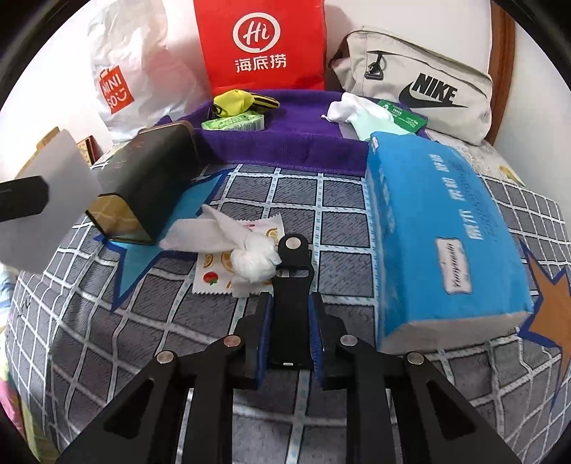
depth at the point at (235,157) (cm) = 22
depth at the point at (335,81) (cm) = 35
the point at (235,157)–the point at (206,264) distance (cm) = 13
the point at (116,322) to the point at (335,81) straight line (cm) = 50
